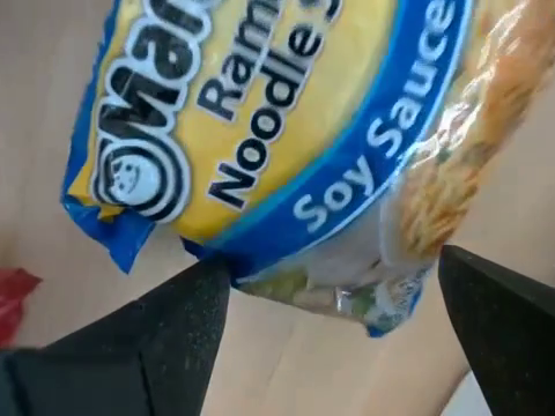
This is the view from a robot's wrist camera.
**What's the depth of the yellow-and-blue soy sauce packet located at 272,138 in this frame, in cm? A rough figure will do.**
8 centimeters

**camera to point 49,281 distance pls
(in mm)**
117 millimeters

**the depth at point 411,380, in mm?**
160 millimeters

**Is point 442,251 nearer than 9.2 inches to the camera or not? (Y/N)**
Y

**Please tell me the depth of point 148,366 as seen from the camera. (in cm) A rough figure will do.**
6 centimeters

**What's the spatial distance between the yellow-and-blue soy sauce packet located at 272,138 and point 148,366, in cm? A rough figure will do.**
5 centimeters

